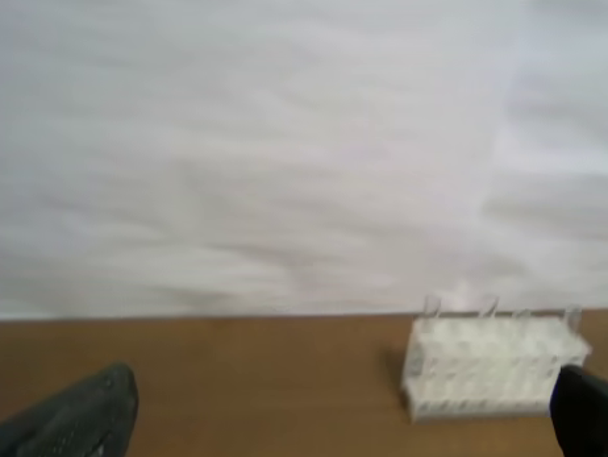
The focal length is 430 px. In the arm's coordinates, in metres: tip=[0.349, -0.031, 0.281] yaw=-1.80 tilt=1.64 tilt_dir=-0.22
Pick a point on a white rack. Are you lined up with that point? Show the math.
White rack: at (495, 365)
Where the gripper would land, going straight down: below the picture
Error right in the picture: about 0.154 m
Error up in the picture: about 0.280 m
Picture right, in the arm's axes = (cos(yaw), sin(yaw)) = (cos(-1.80), sin(-1.80)) = (-0.227, -0.974)
Picture up, in the arm's axes = (-sin(yaw), cos(yaw)) = (0.974, -0.227)
Move = error right * picture right + error up * picture up = 0.154 * (-0.227, -0.974) + 0.280 * (0.974, -0.227) = (0.238, -0.214) m
Target = tip + move = (0.349, -0.031) + (0.238, -0.214) = (0.587, -0.245) m
Length of the move = sqrt(0.238^2 + (-0.214)^2) = 0.320 m
Lined up (within 0.02 m)? 0.320 >= 0.02, so no
